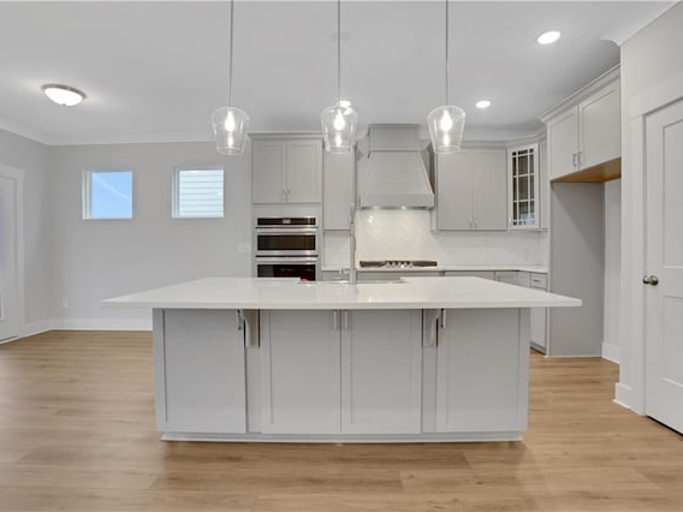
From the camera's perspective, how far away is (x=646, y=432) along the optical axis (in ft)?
7.92

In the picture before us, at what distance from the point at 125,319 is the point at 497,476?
16.6 ft

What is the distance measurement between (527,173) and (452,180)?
0.86m

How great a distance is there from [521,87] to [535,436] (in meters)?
3.10

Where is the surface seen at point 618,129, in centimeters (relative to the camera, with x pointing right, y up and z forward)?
(217, 99, 308)

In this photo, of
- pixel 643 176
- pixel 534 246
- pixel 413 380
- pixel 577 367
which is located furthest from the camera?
pixel 534 246

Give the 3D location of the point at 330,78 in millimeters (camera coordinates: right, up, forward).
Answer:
(-104, 1605, 3548)

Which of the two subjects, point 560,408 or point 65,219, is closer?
point 560,408

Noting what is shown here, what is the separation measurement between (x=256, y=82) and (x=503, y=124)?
3.04 meters

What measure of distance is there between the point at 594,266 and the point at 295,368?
11.3 feet

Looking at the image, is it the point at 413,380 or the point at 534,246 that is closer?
the point at 413,380

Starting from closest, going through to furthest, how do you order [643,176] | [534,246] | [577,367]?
[643,176], [577,367], [534,246]

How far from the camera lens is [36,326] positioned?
522cm

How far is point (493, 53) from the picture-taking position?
3.12 metres

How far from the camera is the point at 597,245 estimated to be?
404 cm

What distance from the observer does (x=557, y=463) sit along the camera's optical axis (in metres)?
2.06

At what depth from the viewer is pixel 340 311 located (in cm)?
221

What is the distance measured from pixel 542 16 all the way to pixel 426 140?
245 centimetres

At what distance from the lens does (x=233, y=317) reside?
2.22 m

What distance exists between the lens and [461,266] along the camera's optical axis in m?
5.02

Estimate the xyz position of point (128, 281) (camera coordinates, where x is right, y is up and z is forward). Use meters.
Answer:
(-2.93, -0.35, 5.38)

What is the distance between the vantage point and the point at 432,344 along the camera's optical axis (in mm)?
2213

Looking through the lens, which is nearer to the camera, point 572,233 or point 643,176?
point 643,176
